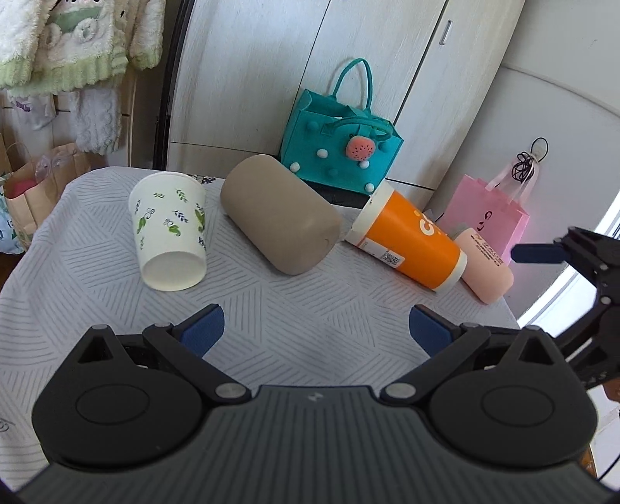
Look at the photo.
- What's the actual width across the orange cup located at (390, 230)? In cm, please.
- About 6.5 centimetres.
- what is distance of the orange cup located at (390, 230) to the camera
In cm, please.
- About 29.2 centimetres.
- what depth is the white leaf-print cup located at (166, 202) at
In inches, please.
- About 7.9 inches.
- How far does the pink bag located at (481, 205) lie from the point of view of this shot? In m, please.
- About 0.843 metres.
